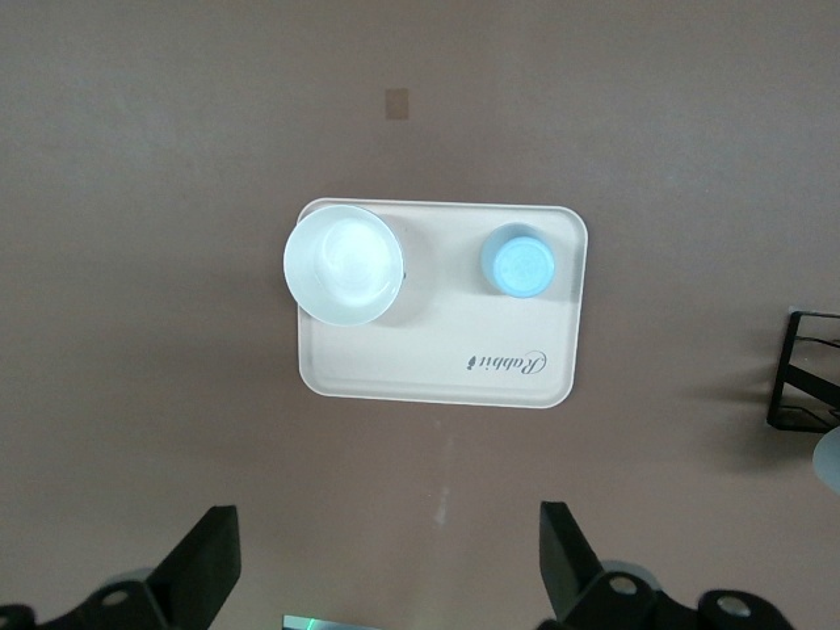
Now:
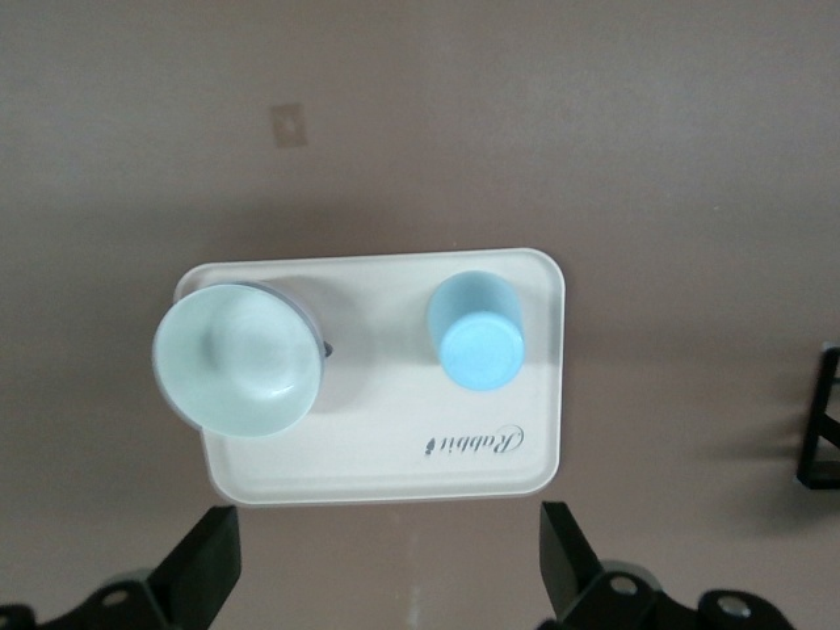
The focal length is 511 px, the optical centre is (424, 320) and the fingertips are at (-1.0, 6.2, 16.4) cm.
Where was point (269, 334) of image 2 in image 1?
[363, 255]
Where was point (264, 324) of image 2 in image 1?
[360, 247]
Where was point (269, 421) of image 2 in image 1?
[354, 317]
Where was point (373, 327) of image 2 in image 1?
[439, 260]
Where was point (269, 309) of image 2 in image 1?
[366, 234]
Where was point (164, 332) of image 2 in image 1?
[293, 237]
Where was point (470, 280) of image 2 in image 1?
[517, 226]
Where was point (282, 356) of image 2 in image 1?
[370, 273]
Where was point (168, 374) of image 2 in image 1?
[289, 271]
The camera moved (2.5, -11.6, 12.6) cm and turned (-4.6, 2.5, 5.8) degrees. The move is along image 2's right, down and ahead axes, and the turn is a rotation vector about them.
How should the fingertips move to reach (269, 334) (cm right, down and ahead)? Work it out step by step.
Same point in image 1: (363, 255)
Lens distortion: small
Without the rotation = (363, 255) rotated by (4.6, -2.5, -5.8) degrees = (331, 220)
Disparity in y = 220 - 334 = -114 px
Pixels from centre = 220 - 320 = -100 px
Depth = (focal length * move down - pixels from centre * move ahead) / disparity = (511 * (-11.6) - (-100) * 12.6) / (-114) = (-5927.6 - (-1260)) / (-114) = -4667.6 / (-114) = 40.9 cm
Right of the camera = (x - centre x) * depth / focal length = (269 - 424) * 40.9 / 511 = -12.4 cm
Down from the camera = (y - centre y) * depth / focal length = (334 - 320) * 40.9 / 511 = 1.1 cm
From the fingertips = (right, down, depth) - fingertips = (-12.4, 1.1, 40.9) - (-1.0, 6.2, 16.4) = (-11.4, -5.1, 24.5) cm
Would the fingertips close on that exact spot? no
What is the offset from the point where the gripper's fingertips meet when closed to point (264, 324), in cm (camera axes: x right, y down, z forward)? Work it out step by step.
Same point in image 1: (360, 247)
Lens distortion: small
Without the rotation = (360, 247) rotated by (4.6, -2.5, -5.8) degrees = (327, 212)
Disparity in y = 212 - 324 = -112 px
Pixels from centre = 212 - 320 = -108 px
Depth = (focal length * move down - pixels from centre * move ahead) / disparity = (511 * (-11.6) - (-108) * 12.6) / (-112) = (-5927.6 - (-1360.8)) / (-112) = -4566.8 / (-112) = 40.8 cm
Right of the camera = (x - centre x) * depth / focal length = (264 - 424) * 40.8 / 511 = -12.8 cm
Down from the camera = (y - centre y) * depth / focal length = (324 - 320) * 40.8 / 511 = 0.3 cm
From the fingertips = (right, down, depth) - fingertips = (-12.8, 0.3, 40.8) - (-1.0, 6.2, 16.4) = (-11.8, -5.9, 24.4) cm
Would the fingertips close on that exact spot? no
